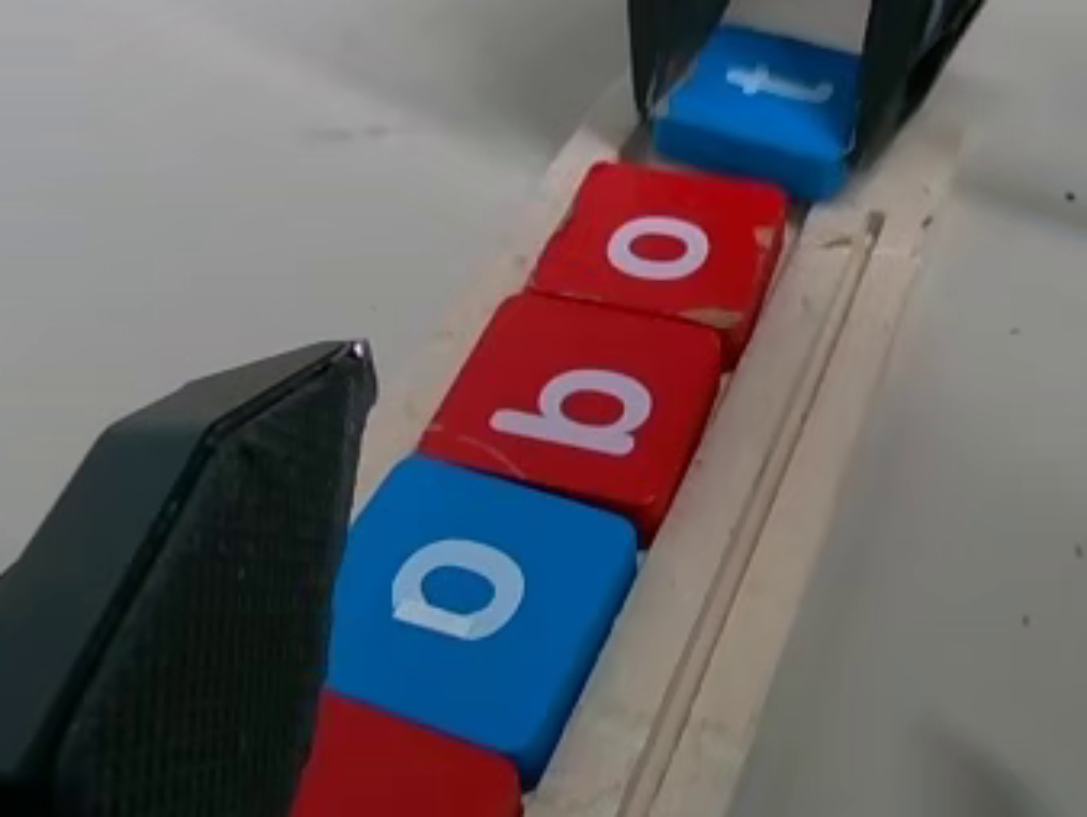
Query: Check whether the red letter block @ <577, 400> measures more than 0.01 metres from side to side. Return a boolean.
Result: True
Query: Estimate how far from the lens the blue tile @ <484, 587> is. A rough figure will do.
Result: Looks like 0.14 metres.
